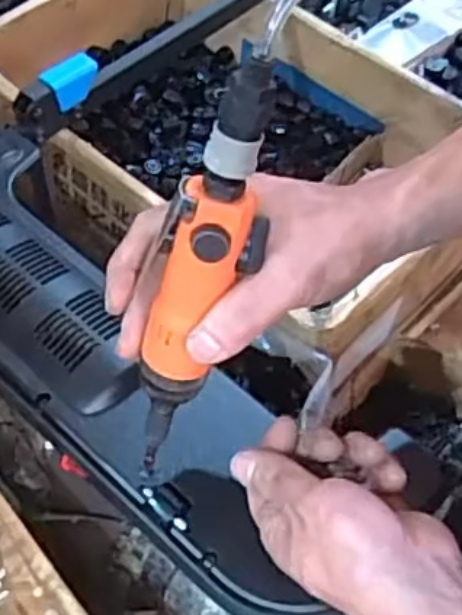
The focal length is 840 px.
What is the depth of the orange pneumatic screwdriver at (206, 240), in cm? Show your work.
Opposite edges: (273, 64), (142, 458)
Actual size across the line of sight ≈ 22.0 cm
Size in the image = √((273 - 142)² + (458 - 64)²) = 415 px
Depth = focal length · actual size / size in the image = 840 · 22.0 / 415 = 44.5 cm
